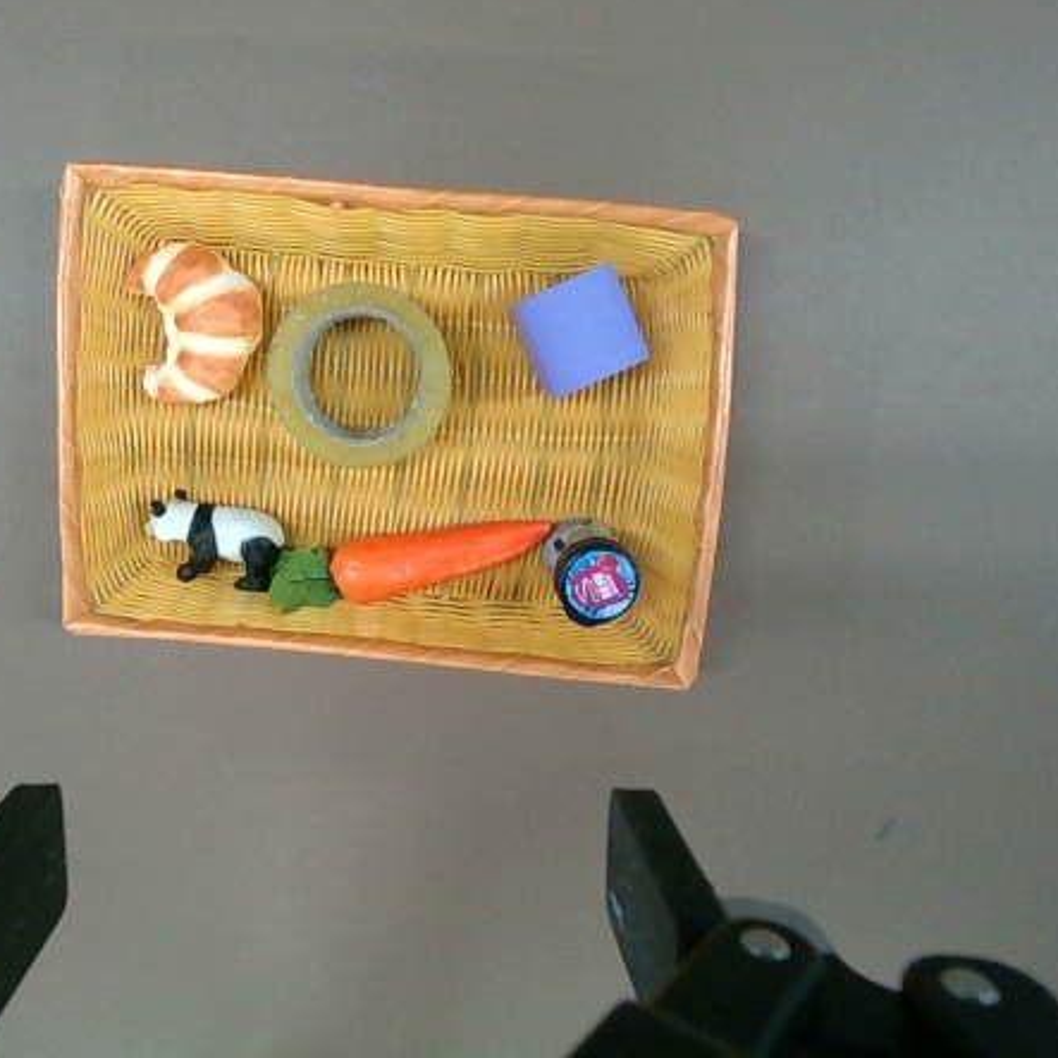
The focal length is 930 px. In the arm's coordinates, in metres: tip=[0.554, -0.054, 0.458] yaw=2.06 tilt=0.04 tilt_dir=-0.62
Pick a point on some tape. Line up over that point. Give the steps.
Tape: at (321, 435)
Going straight down, the gripper lands at: (406, 514)
Gap right in the image ≈ -0.050 m
Gap up in the image ≈ 0.056 m
Image right, in the arm's axes = (cos(yaw), sin(yaw)) = (cos(2.06), sin(2.06)) = (-0.470, 0.883)
Image up, in the arm's axes = (-sin(yaw), cos(yaw)) = (-0.883, -0.470)
Move = gap right · image right + gap up · image up = -0.050 · (-0.470, 0.883) + 0.056 · (-0.883, -0.470) = (-0.026, -0.070) m
Target = tip + move = (0.554, -0.054) + (-0.026, -0.070) = (0.528, -0.124) m
Distance to move = √((-0.026)² + (-0.070)²) = 0.075 m
Lined up already (within 0.02 m)? 0.075 ≥ 0.02, so no
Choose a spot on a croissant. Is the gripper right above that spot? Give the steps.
Croissant: at (213, 316)
Going straight down, the gripper lands at: (406, 514)
Gap right in the image ≈ -0.112 m
Gap up in the image ≈ 0.130 m
Image right, in the arm's axes = (cos(yaw), sin(yaw)) = (cos(2.06), sin(2.06)) = (-0.470, 0.883)
Image up, in the arm's axes = (-sin(yaw), cos(yaw)) = (-0.883, -0.470)
Move = gap right · image right + gap up · image up = -0.112 · (-0.470, 0.883) + 0.130 · (-0.883, -0.470) = (-0.062, -0.160) m
Target = tip + move = (0.554, -0.054) + (-0.062, -0.160) = (0.492, -0.214) m
Distance to move = √((-0.062)² + (-0.160)²) = 0.172 m
Lined up (within 0.02 m)? 0.172 ≥ 0.02, so no
